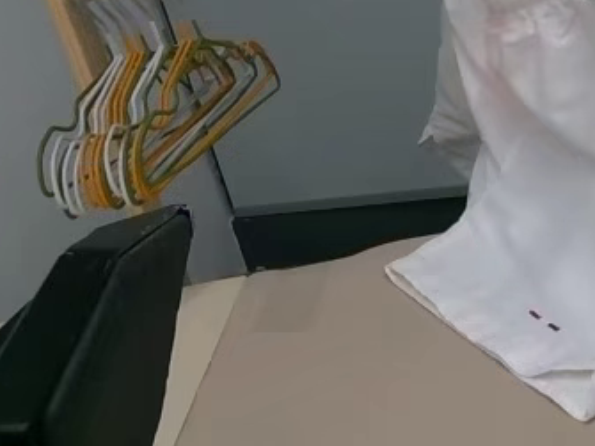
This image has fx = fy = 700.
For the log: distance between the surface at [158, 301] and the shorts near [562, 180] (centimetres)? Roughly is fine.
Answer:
Around 54 centimetres, point to point.
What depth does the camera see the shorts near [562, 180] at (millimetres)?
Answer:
Depth: 574 millimetres.
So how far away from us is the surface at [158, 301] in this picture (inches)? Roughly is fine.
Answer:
Its depth is about 4 inches.
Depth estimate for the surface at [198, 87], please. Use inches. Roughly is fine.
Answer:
Looks like 29 inches.
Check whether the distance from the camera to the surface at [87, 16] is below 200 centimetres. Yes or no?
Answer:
yes
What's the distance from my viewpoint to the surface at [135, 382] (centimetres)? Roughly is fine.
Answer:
Looks like 8 centimetres.
